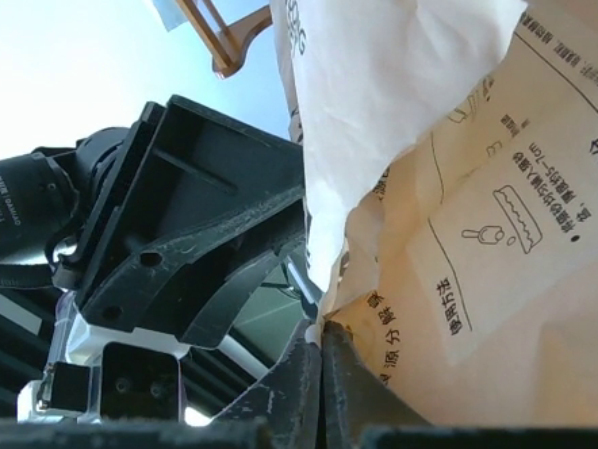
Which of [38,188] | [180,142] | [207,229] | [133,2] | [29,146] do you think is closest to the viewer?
[207,229]

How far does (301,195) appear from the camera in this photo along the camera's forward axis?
17.7cm

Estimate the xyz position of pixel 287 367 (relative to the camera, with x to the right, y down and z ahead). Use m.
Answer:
(-0.002, 0.028, 0.102)

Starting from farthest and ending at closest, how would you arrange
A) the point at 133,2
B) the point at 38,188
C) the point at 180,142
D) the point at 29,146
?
the point at 29,146
the point at 133,2
the point at 38,188
the point at 180,142

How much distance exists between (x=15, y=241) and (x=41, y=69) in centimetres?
64.6

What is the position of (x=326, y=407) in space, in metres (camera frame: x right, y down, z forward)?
(0.005, 0.030, 0.084)

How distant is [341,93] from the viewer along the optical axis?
11.5 centimetres

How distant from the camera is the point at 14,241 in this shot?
267 mm

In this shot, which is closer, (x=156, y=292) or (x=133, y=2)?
(x=156, y=292)

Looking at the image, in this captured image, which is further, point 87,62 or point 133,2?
point 87,62

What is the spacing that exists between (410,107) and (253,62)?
2.579 feet

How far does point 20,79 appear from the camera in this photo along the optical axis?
826mm

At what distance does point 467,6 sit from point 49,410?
0.236 m

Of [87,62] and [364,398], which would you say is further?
[87,62]

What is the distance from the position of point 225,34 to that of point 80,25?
24.3cm

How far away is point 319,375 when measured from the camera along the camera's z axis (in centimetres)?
10.0

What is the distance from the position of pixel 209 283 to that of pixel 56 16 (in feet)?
2.234

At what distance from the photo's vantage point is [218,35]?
0.655m

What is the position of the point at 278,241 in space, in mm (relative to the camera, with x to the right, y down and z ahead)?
(-8, 7, 208)

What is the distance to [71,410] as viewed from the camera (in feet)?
0.784

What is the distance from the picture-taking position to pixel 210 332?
250 millimetres

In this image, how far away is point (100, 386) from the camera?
0.245 m
